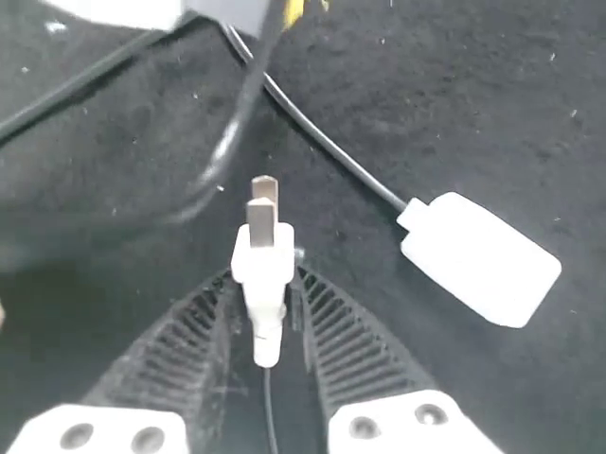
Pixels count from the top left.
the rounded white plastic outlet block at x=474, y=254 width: 3.1 cm
